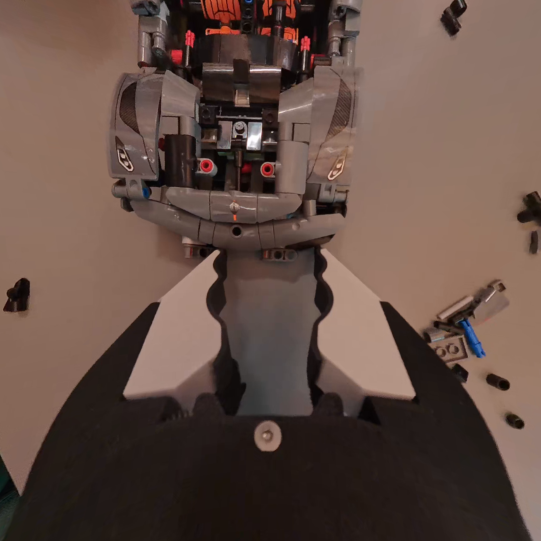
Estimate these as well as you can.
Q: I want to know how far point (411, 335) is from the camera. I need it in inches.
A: 3.1 in.
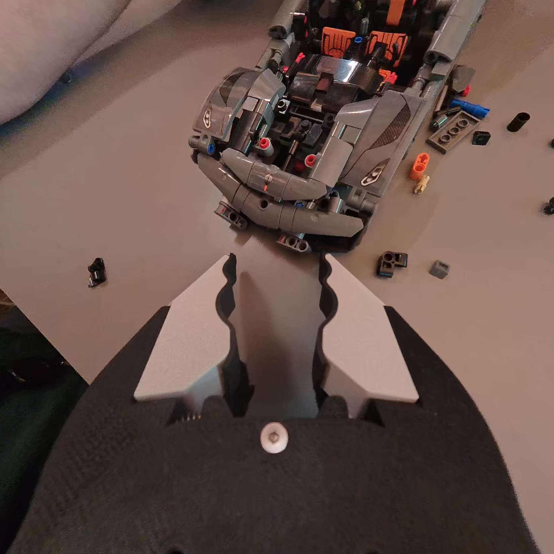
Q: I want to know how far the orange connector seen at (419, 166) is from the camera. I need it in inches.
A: 6.0 in.
